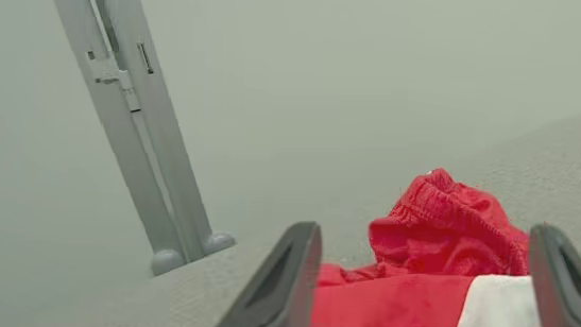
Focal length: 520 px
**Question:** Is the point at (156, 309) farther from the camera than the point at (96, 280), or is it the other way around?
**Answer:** The point at (96, 280)

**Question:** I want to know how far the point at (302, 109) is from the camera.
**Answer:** Roughly 29.8 inches

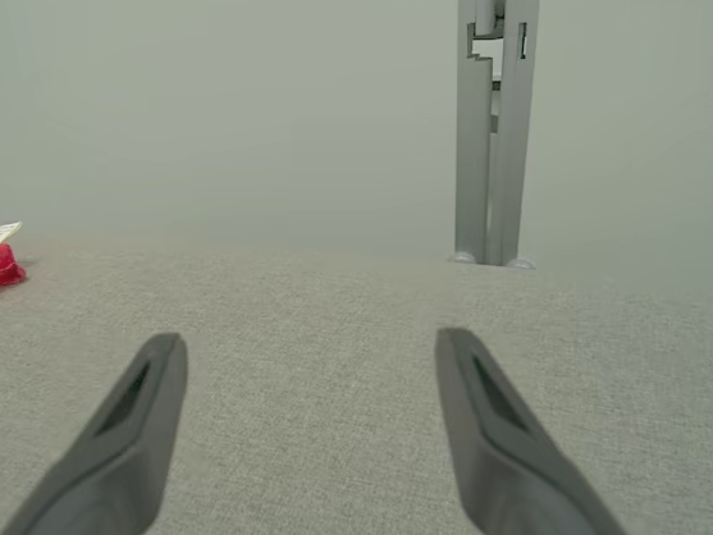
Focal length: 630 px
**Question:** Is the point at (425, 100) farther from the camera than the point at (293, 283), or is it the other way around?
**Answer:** The point at (425, 100)

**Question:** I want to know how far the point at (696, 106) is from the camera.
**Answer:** Roughly 25.6 inches

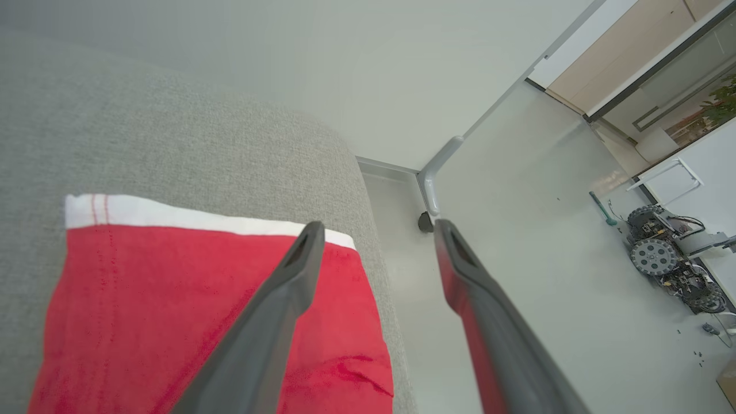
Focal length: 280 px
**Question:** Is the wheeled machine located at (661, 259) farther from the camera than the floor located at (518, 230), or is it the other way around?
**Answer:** The wheeled machine

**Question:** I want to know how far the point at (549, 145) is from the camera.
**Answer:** Roughly 79.2 inches

